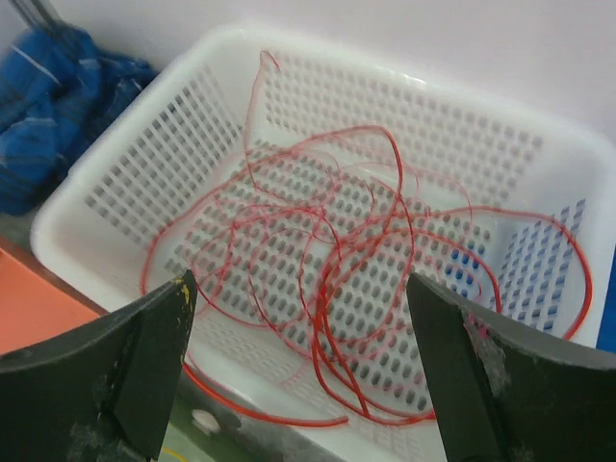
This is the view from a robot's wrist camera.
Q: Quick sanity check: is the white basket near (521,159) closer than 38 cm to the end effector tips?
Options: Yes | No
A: Yes
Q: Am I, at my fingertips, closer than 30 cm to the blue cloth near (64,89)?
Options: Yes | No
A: No
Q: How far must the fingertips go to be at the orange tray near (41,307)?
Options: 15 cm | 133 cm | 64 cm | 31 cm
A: 31 cm
